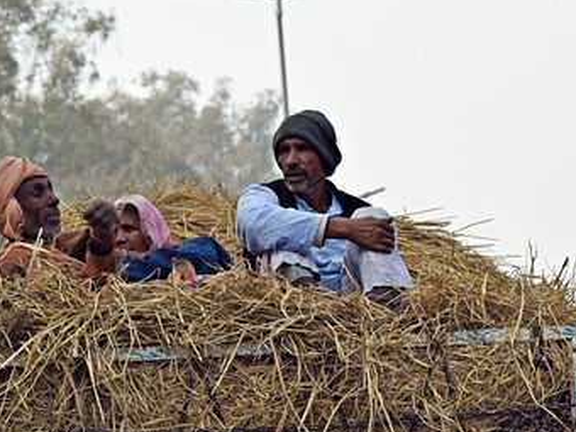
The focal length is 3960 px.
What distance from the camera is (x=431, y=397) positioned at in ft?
34.1

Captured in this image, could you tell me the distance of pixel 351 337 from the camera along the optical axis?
33.7ft

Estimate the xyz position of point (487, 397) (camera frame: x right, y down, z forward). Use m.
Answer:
(0.53, 0.48, 10.47)

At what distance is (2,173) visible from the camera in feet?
46.7

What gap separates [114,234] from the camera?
1166 cm

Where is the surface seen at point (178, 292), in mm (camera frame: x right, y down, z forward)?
(-289, 201, 10468)

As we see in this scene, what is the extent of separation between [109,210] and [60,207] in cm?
348

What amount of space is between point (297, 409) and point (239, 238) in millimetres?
1547

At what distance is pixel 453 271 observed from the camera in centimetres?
1193

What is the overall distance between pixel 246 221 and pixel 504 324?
1101 millimetres

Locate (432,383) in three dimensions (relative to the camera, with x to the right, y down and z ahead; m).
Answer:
(0.38, 0.44, 10.38)

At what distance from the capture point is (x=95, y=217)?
37.7 ft

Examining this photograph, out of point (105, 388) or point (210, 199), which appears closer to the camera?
point (105, 388)

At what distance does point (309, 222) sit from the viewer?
37.0 ft

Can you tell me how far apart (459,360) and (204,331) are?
737 millimetres

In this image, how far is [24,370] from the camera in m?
10.4

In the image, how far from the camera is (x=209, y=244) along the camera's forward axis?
39.0ft

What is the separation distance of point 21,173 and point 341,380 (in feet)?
13.7

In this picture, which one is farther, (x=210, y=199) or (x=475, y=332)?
(x=210, y=199)

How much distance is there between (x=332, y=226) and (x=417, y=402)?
106 centimetres
